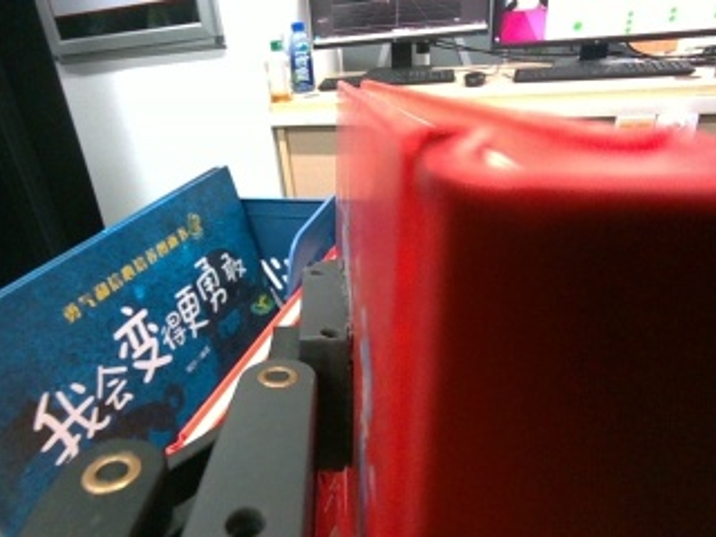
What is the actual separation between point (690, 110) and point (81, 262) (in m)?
1.39

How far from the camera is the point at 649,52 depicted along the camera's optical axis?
1537mm

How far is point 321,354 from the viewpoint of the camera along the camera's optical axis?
0.09 m

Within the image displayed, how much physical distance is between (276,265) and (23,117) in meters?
1.41

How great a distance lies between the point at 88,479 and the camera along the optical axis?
2.30 inches

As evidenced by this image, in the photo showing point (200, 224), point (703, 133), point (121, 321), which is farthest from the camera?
point (703, 133)

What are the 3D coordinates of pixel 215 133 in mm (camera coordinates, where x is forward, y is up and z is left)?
(1517, 430, 453)

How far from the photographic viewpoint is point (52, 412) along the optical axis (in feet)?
0.63

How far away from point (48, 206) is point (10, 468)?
1539 mm

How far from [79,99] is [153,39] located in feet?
1.17

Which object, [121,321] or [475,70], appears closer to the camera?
[121,321]

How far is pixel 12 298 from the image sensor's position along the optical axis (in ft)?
0.59

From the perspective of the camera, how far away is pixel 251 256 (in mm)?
337

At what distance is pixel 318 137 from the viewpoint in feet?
4.74

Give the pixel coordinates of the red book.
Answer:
(571, 336)

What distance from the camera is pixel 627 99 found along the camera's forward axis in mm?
1219

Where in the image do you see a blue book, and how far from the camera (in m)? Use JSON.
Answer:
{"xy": [79, 359], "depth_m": 0.206}

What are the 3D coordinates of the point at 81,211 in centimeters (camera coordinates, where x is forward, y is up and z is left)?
(147.2, 18.0, 87.0)

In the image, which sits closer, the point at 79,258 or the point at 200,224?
the point at 79,258
